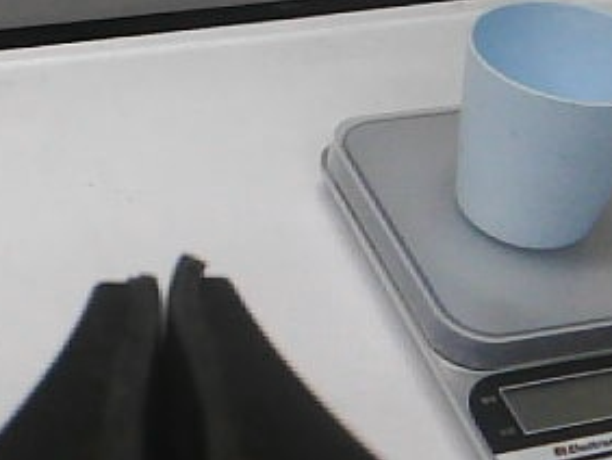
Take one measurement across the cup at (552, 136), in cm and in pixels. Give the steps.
Actual size ≈ 10.1 cm
Edge pixels: (528, 246), (581, 7)
Size in the image = √((581 - 528)² + (246 - 7)²) = 245 px
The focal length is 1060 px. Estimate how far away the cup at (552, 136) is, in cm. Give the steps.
Depth = focal length · actual size / size in the image = 1060 · 10.1 / 245 = 43.7 cm
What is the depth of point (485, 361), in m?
0.409
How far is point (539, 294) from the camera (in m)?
0.423
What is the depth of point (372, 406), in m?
0.419
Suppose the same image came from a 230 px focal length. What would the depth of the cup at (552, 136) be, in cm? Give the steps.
Depth = focal length · actual size / size in the image = 230 · 10.1 / 245 = 9.5 cm
